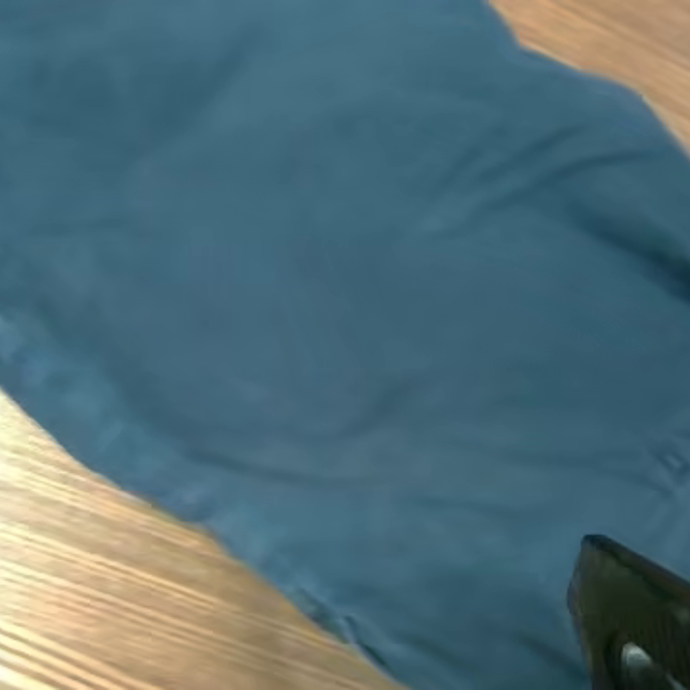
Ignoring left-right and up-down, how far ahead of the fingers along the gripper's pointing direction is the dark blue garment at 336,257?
Around 0.183 metres to go.

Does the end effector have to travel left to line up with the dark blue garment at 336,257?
no

